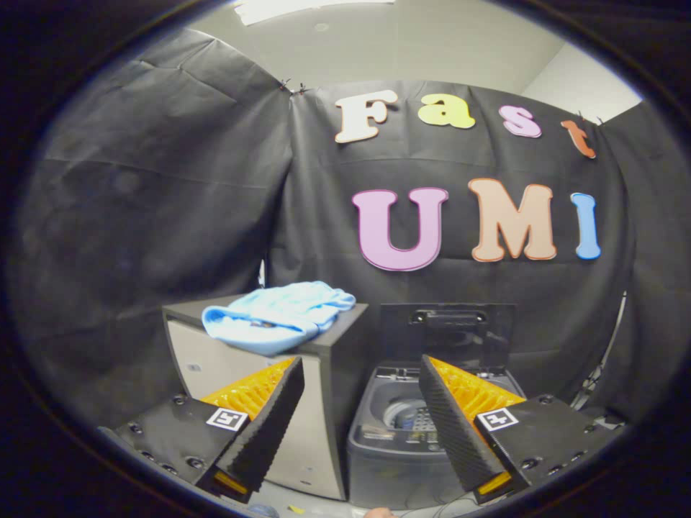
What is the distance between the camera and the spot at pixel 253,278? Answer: 29.3 inches
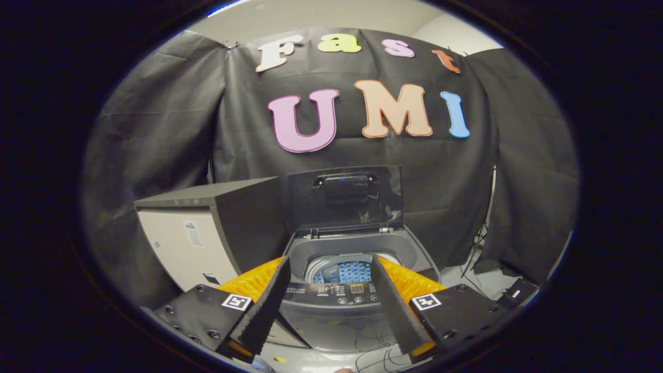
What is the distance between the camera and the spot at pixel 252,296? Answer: 2.8 inches
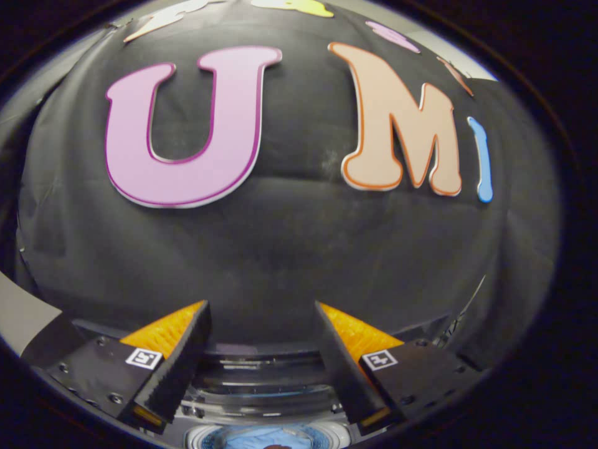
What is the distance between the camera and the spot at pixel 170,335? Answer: 3.1 inches
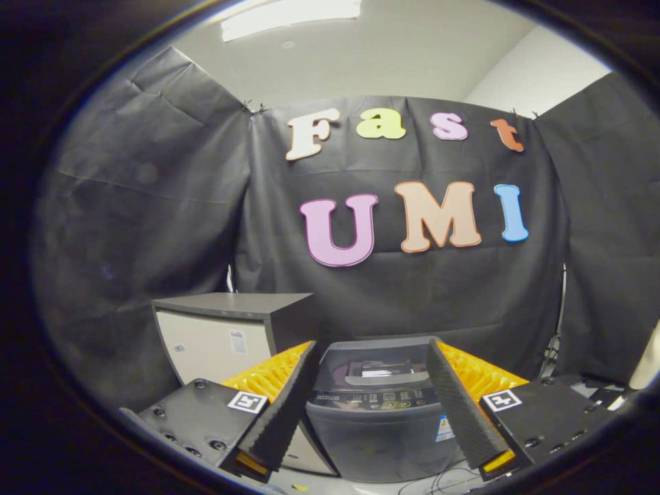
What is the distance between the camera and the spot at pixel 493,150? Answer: 29.7 inches
